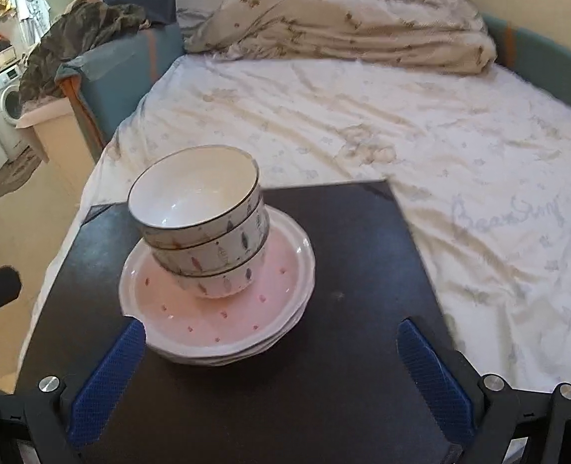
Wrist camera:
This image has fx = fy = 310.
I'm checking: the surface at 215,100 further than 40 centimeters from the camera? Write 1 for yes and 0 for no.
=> 1
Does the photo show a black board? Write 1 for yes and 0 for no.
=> 1
